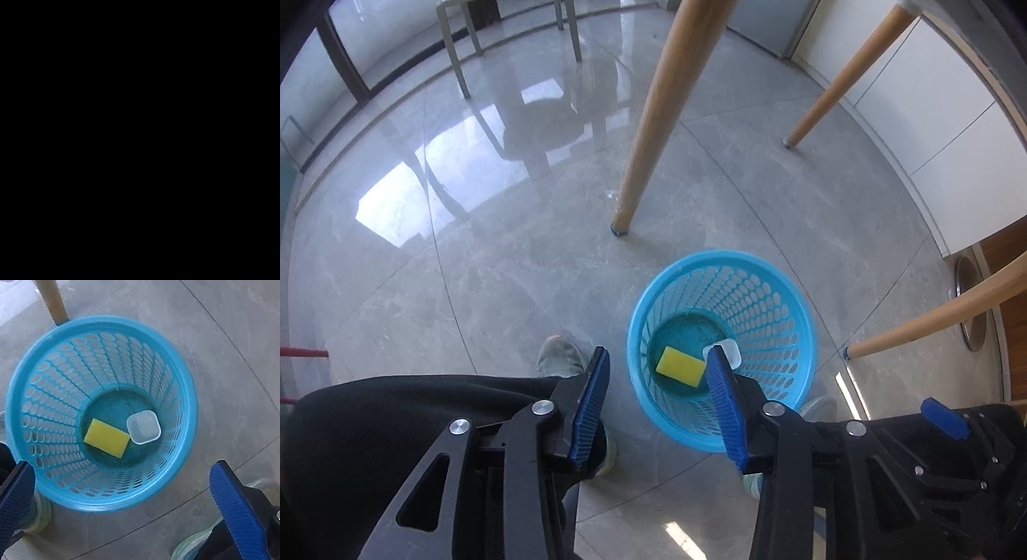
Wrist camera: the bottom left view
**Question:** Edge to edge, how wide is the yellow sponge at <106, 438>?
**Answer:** 58 mm.

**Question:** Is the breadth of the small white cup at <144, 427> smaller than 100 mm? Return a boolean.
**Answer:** True

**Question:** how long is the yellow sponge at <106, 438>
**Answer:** 93 mm.

